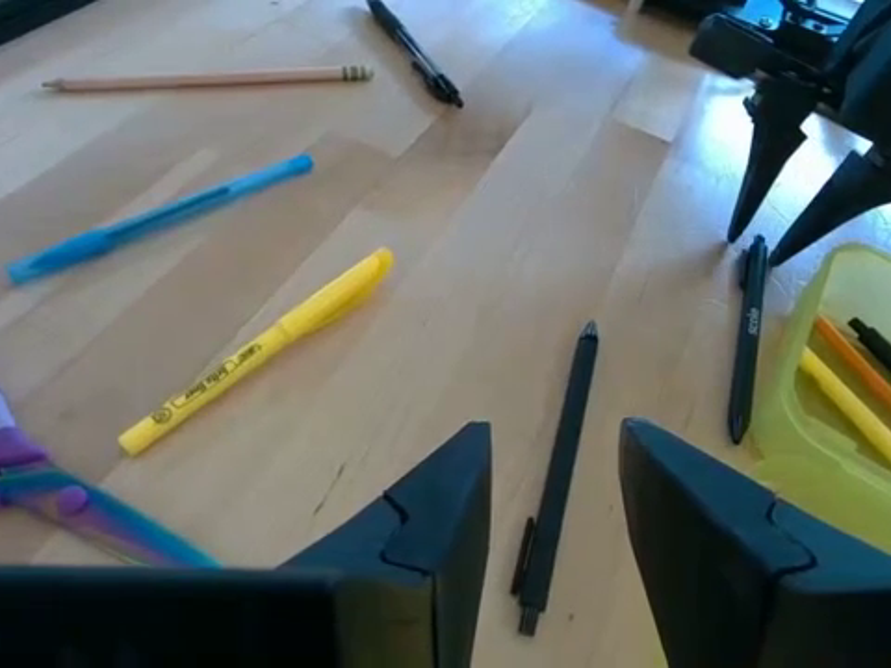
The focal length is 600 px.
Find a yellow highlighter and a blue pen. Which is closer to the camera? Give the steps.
Yellow highlighter: at (262, 349), depth ≈ 25.5 cm
Blue pen: at (160, 212), depth ≈ 29.4 cm
Compare the depths: 25.5 < 29.4
Closer: yellow highlighter
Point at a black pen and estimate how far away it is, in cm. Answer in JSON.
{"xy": [559, 472], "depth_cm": 25.0}
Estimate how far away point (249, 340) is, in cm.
26.7
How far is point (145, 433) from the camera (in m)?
0.228
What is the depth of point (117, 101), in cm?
34.5
